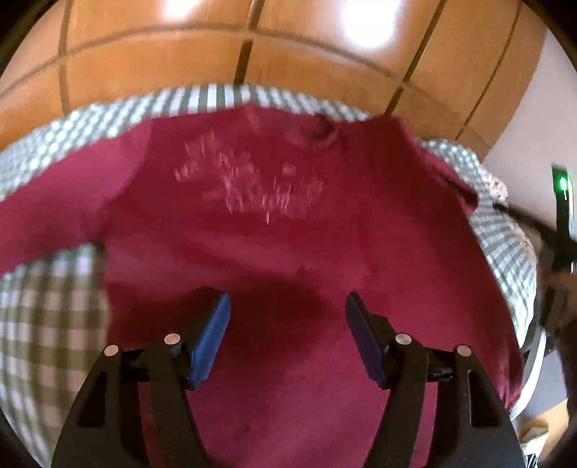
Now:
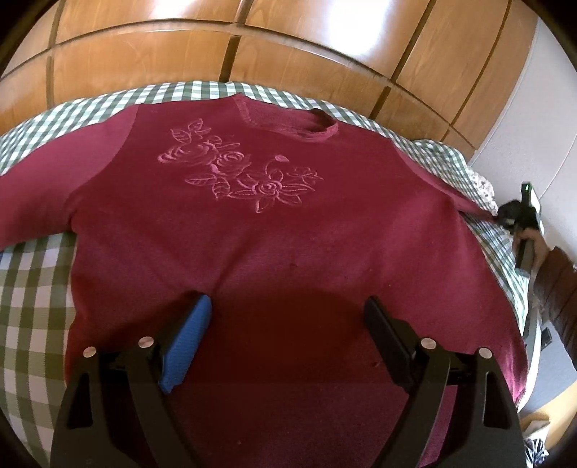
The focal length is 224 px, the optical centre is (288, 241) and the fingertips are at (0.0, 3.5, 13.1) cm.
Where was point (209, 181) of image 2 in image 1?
[223, 194]
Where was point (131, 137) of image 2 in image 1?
[149, 154]
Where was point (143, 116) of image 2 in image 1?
[158, 131]
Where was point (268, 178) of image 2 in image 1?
[277, 189]
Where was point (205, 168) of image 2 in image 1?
[219, 182]
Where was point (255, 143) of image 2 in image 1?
[264, 155]
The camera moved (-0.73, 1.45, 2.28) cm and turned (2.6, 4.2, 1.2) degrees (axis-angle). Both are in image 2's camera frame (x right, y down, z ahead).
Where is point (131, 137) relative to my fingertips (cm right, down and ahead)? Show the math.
Same point in image 1: (149, 154)
Lens distortion: too large to triangulate
Depth by eye ≈ 14.2 cm
Right of the camera ≈ -13.5 cm
Down from the camera ≈ -9.0 cm
From the fingertips = (right, down, depth) − fingertips = (-13.5, -9.0, 14.2) − (0.0, 3.5, 13.1) = (-13.5, -12.5, 1.1) cm
Between the fingers? no
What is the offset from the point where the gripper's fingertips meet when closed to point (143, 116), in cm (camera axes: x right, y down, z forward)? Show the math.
Same point in image 1: (158, 131)
Lens distortion: too large to triangulate
Depth by eye ≈ 16.0 cm
Right of the camera ≈ -14.3 cm
Down from the camera ≈ -12.4 cm
From the fingertips = (right, down, depth) − fingertips = (-14.3, -12.4, 16.0) − (0.0, 3.5, 13.1) = (-14.3, -15.9, 2.9) cm
Between the fingers? no
